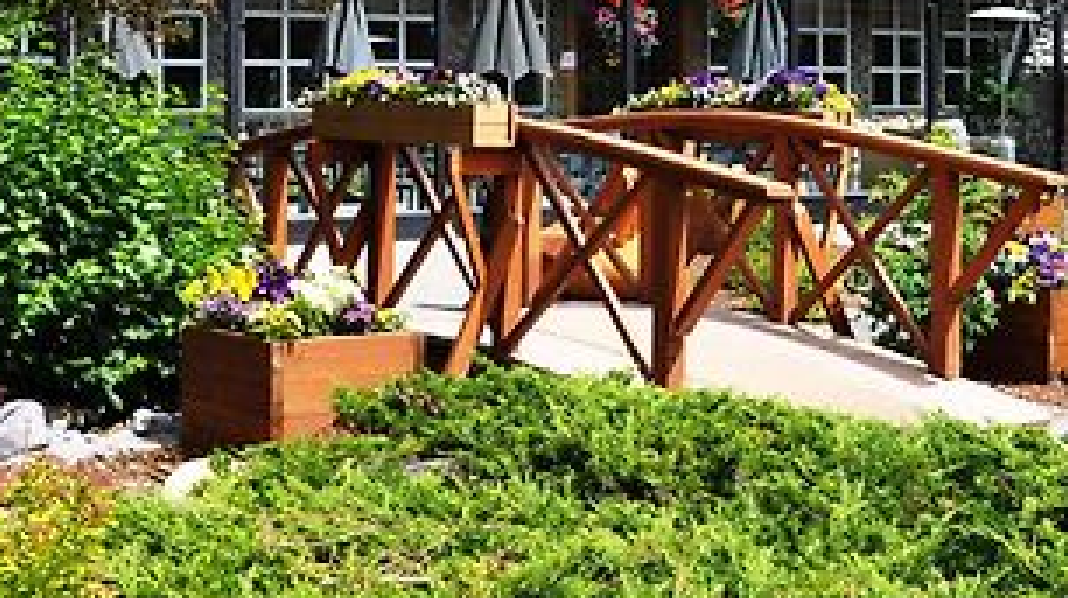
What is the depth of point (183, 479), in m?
6.48
